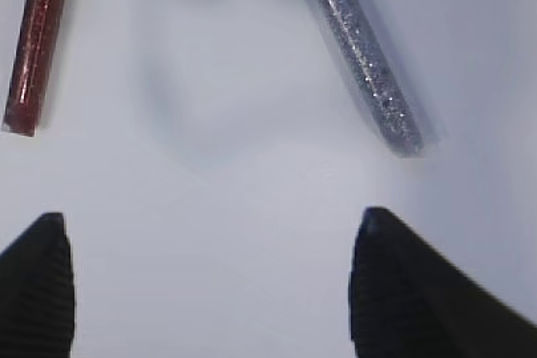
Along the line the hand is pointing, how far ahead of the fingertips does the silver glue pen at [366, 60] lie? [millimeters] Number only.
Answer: 134
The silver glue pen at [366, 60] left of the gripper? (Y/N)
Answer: N.
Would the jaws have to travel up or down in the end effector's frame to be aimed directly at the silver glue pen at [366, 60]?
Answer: down
